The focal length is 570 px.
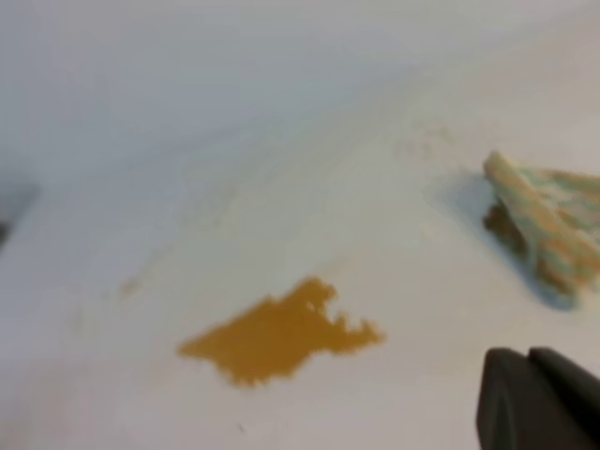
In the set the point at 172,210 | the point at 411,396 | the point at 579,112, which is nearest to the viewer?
the point at 411,396

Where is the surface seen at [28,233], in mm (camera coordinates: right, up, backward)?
(-315, 9, -693)

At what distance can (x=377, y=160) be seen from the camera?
19.73 inches

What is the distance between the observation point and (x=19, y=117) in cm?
72.3

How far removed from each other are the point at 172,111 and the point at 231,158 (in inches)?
4.92

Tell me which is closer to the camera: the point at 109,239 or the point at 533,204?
the point at 533,204

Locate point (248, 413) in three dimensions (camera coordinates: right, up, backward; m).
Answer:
(-0.029, -0.120, -0.399)

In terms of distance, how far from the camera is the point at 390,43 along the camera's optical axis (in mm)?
559

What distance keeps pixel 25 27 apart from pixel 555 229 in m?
0.56

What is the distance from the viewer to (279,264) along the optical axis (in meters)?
0.47

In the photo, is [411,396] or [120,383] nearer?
[411,396]

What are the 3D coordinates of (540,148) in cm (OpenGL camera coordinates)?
(18.8, 7.0, -43.1)

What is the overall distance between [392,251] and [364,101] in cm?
19.7

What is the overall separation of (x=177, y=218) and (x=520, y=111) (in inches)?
13.06

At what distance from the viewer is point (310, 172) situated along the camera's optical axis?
0.53 metres

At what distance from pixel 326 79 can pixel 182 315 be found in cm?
29.4

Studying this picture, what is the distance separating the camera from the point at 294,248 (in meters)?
0.48

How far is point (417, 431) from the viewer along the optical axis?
0.34 metres

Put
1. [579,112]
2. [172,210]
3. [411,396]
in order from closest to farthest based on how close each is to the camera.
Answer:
[411,396], [579,112], [172,210]

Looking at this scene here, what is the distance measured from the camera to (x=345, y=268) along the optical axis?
17.39 inches

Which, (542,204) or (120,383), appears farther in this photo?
(120,383)

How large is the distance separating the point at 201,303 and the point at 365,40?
30.2 cm

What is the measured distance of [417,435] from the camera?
0.34 m
